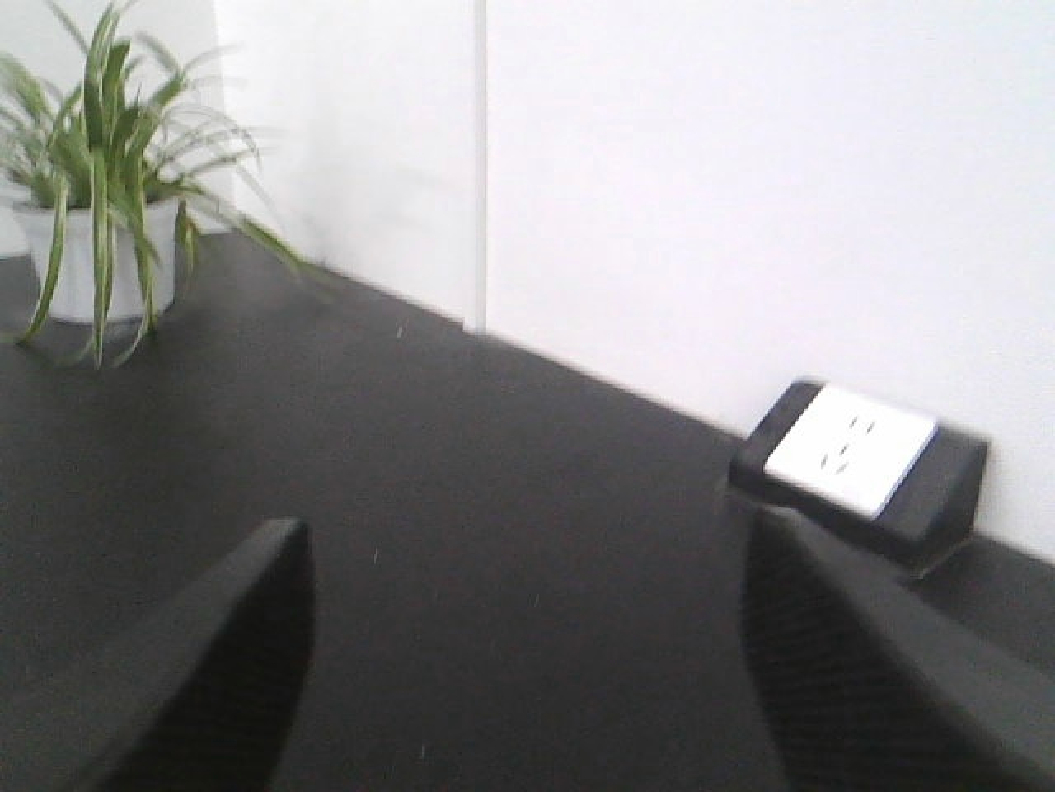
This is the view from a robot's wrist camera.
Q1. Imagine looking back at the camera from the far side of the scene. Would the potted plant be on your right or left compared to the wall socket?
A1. Right

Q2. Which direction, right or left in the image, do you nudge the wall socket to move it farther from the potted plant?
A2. Right

